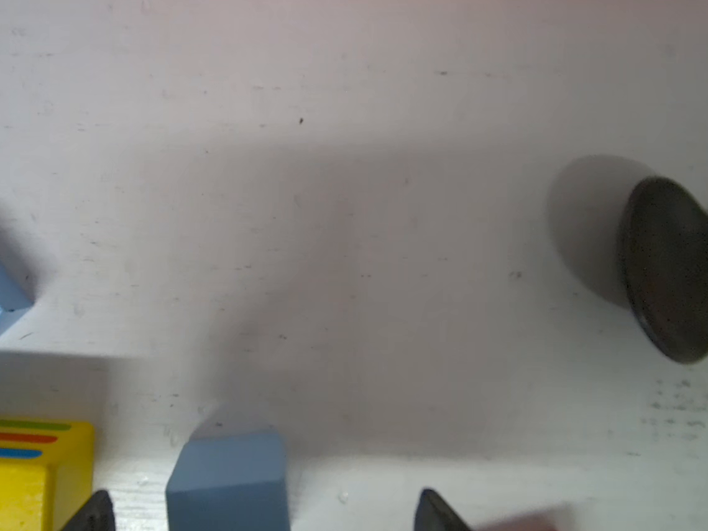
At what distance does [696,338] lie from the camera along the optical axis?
14.2cm

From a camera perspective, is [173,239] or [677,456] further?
[677,456]

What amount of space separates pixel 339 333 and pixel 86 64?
0.11 meters

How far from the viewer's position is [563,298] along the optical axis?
0.491 ft

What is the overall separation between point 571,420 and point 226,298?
11.5 cm

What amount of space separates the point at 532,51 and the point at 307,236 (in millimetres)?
89

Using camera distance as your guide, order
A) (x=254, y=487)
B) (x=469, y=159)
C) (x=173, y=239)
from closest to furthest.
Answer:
(x=254, y=487)
(x=173, y=239)
(x=469, y=159)

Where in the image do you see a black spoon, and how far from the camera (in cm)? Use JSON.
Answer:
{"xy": [669, 272], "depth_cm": 14.2}

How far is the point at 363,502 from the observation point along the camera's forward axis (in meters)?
0.14

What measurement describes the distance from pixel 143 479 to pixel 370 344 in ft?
0.27

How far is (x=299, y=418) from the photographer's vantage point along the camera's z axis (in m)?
0.13

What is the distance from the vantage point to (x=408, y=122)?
138 mm

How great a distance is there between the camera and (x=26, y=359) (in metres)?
0.11

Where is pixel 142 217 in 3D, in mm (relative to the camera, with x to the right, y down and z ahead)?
(-65, -14, 119)

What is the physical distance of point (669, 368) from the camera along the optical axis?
158 mm

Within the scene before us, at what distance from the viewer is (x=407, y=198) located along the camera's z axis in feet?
0.45

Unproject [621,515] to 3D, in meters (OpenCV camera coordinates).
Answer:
(0.082, 0.075, 0.154)

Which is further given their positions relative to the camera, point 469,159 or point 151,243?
point 469,159
